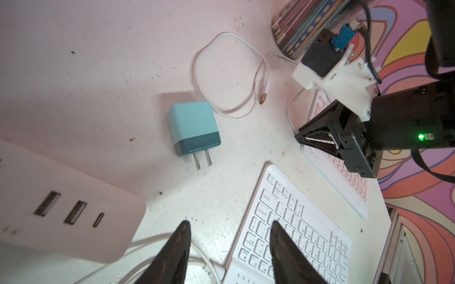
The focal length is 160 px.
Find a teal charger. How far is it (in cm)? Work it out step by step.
Pixel: (195, 132)
Edges: (172, 139), (218, 130)
Apparent size = sqrt((218 - 172)^2 + (139 - 130)^2) = 47 px
Physical size: about 4.3 cm
Distance from the camera = focal length * physical size / apparent size = 160 * 4.3 / 47 = 14.6 cm
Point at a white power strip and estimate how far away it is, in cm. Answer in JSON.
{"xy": [65, 213], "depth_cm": 9.4}
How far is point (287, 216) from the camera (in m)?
0.221
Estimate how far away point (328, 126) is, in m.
0.203
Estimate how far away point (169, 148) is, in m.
0.156
